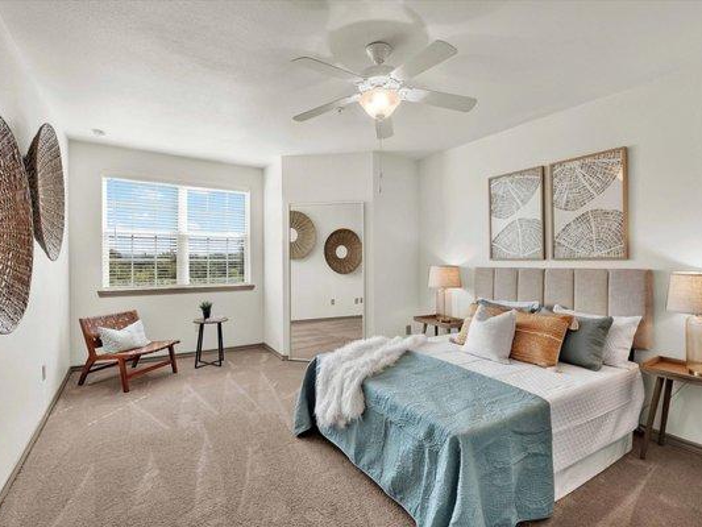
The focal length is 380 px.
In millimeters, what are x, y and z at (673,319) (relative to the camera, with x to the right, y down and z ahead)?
(2339, 406, 2691)

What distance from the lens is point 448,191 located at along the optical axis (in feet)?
15.2

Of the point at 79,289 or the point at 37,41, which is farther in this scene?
the point at 79,289

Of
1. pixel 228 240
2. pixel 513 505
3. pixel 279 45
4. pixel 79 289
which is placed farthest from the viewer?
pixel 228 240

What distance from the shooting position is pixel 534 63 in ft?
8.41

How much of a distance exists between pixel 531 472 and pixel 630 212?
220cm

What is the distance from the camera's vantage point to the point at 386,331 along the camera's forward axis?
15.8 ft

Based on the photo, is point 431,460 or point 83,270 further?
point 83,270

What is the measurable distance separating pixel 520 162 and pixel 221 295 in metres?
4.06

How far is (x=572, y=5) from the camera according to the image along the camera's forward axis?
197 cm

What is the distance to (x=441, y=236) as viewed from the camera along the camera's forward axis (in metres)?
4.72

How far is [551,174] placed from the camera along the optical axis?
344 centimetres

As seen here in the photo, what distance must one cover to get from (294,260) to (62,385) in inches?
109

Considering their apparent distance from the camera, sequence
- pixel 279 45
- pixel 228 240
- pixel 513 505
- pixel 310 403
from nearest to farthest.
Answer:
pixel 513 505, pixel 279 45, pixel 310 403, pixel 228 240

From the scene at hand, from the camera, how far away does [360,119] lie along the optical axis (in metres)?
3.64

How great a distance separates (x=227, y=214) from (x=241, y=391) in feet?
8.62

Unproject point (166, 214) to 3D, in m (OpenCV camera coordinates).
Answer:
(-2.38, -0.64, 4.93)

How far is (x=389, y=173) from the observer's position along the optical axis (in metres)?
4.89

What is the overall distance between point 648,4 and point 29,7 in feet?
10.8

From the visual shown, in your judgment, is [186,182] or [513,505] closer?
[513,505]

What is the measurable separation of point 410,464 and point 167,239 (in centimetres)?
425

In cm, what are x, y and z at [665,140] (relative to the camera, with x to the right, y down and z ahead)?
(231, -90, 273)

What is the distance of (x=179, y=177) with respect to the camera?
4.96 meters
